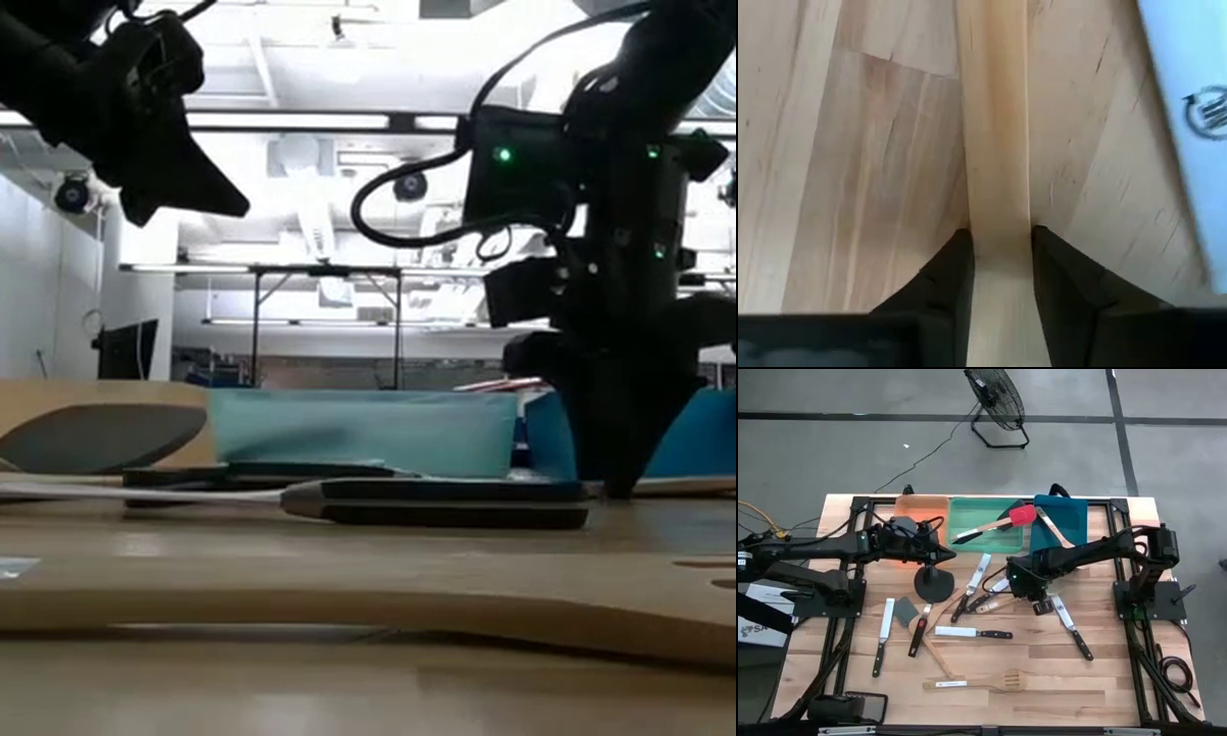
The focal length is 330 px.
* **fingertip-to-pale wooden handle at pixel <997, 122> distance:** 3.9 cm
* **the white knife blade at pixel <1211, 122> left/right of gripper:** right
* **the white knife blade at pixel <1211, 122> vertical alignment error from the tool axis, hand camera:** up by 3.9 cm
